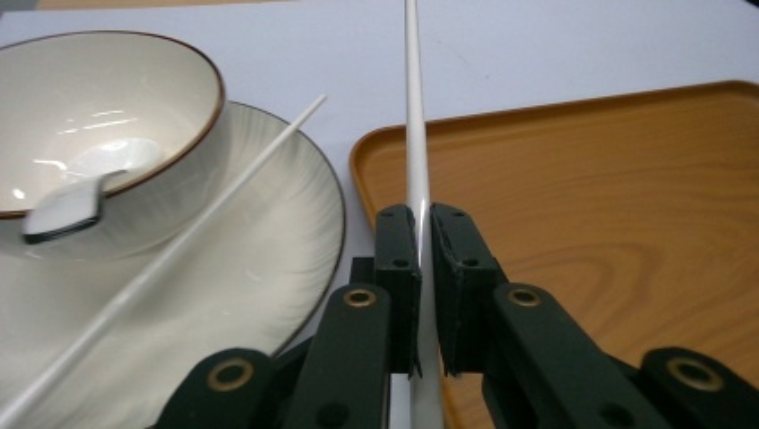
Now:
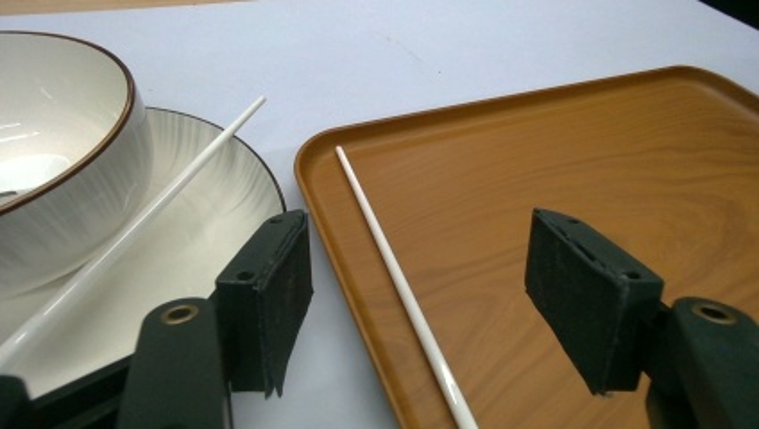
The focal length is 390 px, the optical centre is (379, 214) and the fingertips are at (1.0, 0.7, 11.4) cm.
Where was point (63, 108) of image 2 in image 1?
[158, 99]
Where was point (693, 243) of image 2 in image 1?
[733, 260]
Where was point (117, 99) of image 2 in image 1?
[205, 94]
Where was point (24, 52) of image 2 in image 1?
[131, 50]
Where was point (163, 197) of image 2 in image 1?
[240, 181]
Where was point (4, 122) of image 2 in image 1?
[109, 108]
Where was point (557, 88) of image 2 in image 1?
[604, 98]
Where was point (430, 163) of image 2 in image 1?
[475, 165]
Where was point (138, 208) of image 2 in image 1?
[219, 188]
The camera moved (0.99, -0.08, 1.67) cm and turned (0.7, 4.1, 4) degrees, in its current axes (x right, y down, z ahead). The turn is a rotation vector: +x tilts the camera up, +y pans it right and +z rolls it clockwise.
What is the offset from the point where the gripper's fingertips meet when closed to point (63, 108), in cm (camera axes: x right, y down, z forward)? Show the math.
In image 1: (158, 99)
Lens distortion: small
With the camera's turn undone = (158, 99) rotated by (-0.7, -4.1, -4) degrees = (113, 116)
Parallax in x = 113 − 63 = 50 px
Pixels from centre = 113 − 379 = -266 px
Depth = (focal length × move right − pixels from centre × move ahead) / parallax = (390 × 0.99 − (-266) × 1.67) / 50 = (386.1 − (-444.22)) / 50 = 830.32 / 50 = 16.6 cm
Right of the camera ≈ -13.6 cm
Down from the camera ≈ -4.6 cm
From the fingertips = (right, down, depth) − fingertips = (-13.6, -4.6, 16.6) − (1.0, 0.7, 11.4) = (-14.6, -5.3, 5.2) cm
Would closing now pinch that exact spot? no
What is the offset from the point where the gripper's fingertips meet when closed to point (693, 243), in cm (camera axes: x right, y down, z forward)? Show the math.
In image 1: (733, 260)
Lens distortion: small
With the camera's turn undone = (733, 260) rotated by (-0.7, -4.1, -4) degrees = (688, 240)
Parallax in x = 688 − 693 = -5 px, too small to triangulate
Depth ≈ 21.8 cm
Right of the camera ≈ 17.8 cm
Down from the camera ≈ 1.7 cm
From the fingertips = (right, down, depth) − fingertips = (17.8, 1.7, 21.8) − (1.0, 0.7, 11.4) = (16.8, 1.0, 10.4) cm
Would closing now pinch that exact spot? no
